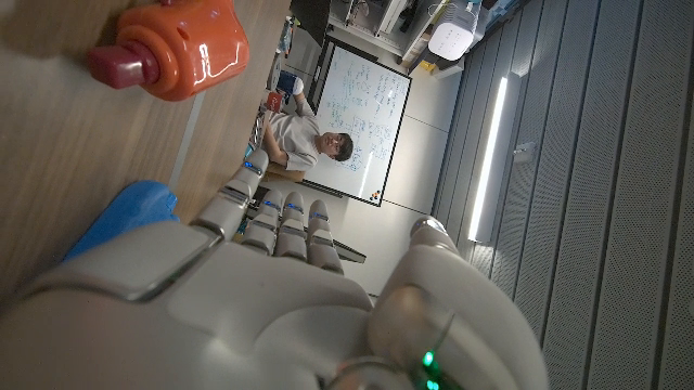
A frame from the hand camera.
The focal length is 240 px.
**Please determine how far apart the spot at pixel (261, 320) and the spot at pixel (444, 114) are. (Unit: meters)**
About 2.784 m apart.

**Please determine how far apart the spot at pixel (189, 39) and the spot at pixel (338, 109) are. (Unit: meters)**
About 2.000 m apart.

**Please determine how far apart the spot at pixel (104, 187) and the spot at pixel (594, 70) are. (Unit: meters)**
About 2.040 m apart.

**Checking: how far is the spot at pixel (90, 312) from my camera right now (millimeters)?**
I'd estimate 46 mm.

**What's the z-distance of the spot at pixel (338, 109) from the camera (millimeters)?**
2056 mm from the camera.

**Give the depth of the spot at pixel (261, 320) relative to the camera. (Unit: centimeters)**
Roughly 5.7 cm.

